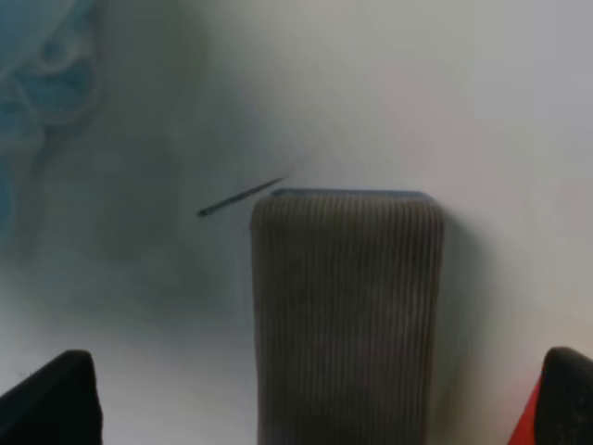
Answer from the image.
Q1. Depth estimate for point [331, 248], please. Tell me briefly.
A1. The distance from the camera to point [331, 248] is 16.6 cm.

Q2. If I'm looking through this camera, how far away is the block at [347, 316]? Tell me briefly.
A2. From where the picture was taken, the block at [347, 316] is about 17.1 cm away.

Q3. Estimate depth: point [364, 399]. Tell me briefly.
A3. The z-distance from the camera to point [364, 399] is 17.9 cm.

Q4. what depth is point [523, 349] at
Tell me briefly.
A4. Point [523, 349] appears at a camera distance of 19.8 cm.

